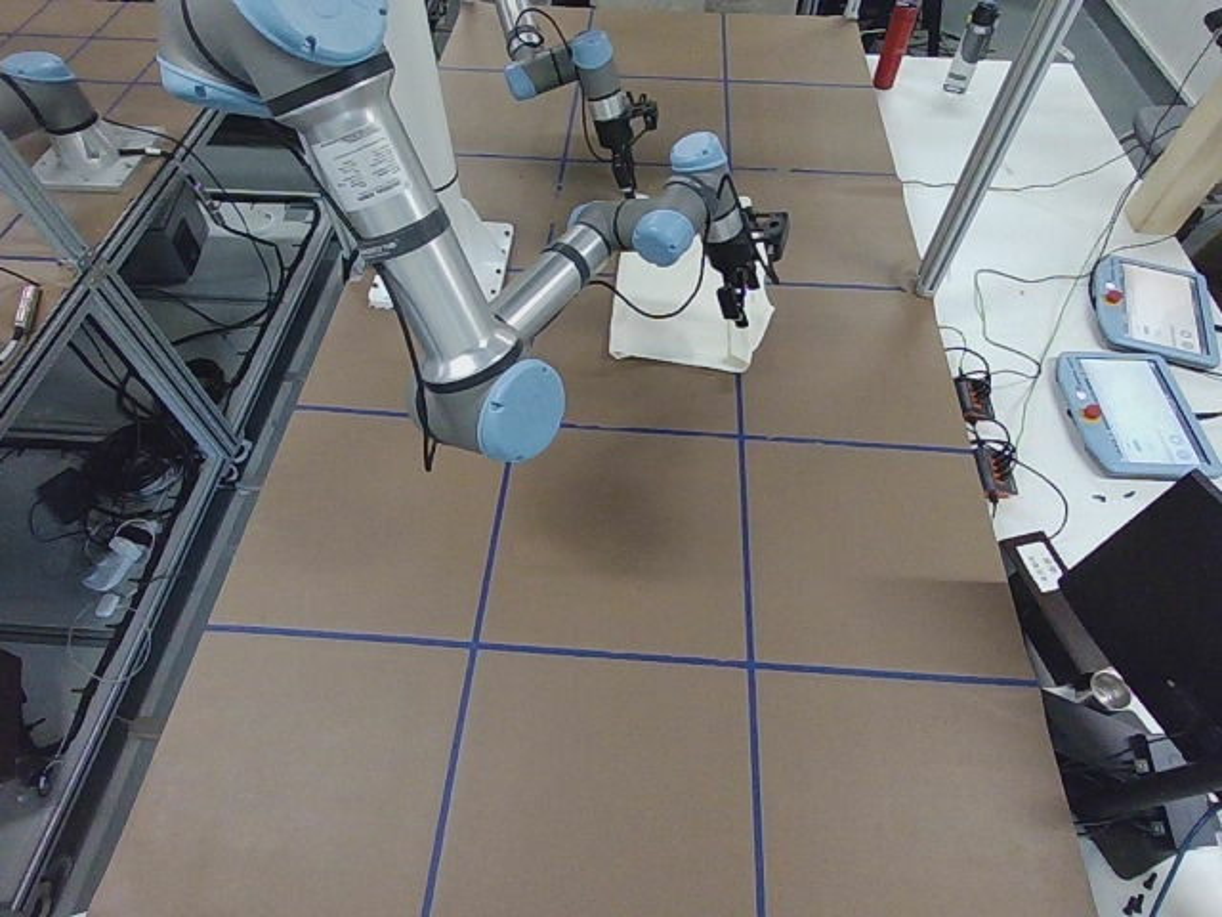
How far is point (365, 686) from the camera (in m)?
0.988
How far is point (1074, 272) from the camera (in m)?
1.636
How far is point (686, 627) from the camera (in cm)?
104.0
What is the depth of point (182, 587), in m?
1.948
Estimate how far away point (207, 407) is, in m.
2.012
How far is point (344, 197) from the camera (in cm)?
64.6
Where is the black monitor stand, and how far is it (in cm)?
(1125, 642), 93.1 cm
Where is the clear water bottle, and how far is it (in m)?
(974, 41), 1.973 m
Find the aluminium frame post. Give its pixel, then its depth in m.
(1047, 37), 1.019 m
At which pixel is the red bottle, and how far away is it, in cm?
(898, 35), 197.5 cm
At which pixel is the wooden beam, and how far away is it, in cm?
(1186, 170), 158.3 cm
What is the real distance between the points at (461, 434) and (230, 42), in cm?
40.6
